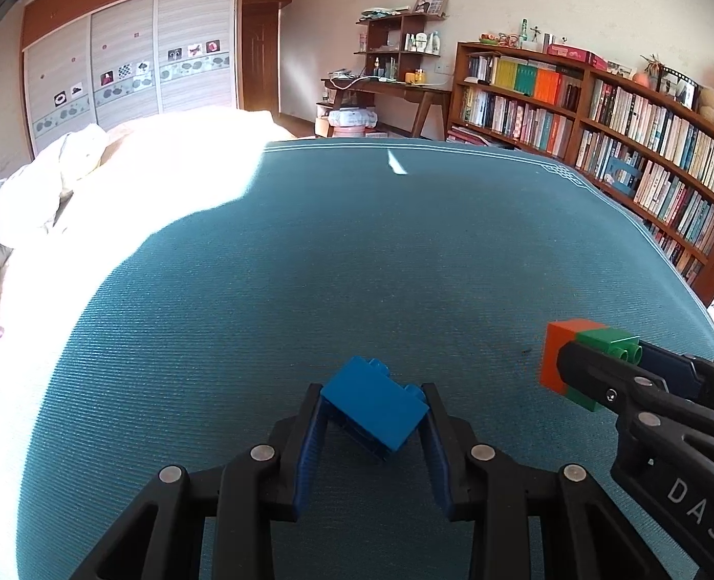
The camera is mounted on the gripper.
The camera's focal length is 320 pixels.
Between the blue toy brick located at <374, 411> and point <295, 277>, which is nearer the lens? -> blue toy brick located at <374, 411>
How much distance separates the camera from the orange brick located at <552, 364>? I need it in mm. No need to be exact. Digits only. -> 117
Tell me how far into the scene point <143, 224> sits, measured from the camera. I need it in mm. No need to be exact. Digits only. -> 250
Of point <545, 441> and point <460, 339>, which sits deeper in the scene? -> point <460, 339>
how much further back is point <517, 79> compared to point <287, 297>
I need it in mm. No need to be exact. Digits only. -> 1017
